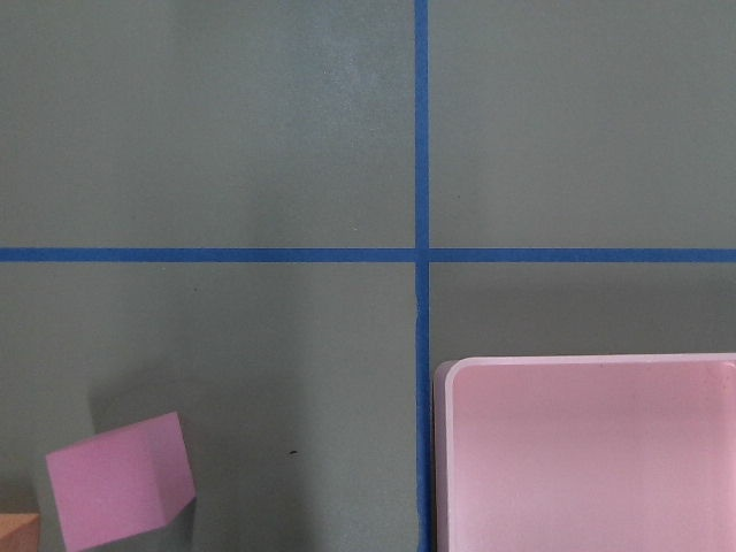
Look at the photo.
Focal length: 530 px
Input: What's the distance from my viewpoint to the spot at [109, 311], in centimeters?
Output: 38.7
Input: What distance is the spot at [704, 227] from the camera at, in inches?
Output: 16.0
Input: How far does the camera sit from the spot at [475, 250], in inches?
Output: 15.7
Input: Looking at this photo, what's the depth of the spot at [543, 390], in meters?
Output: 0.391
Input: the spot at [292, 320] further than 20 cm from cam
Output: Yep.
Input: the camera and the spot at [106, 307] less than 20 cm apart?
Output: Nope.
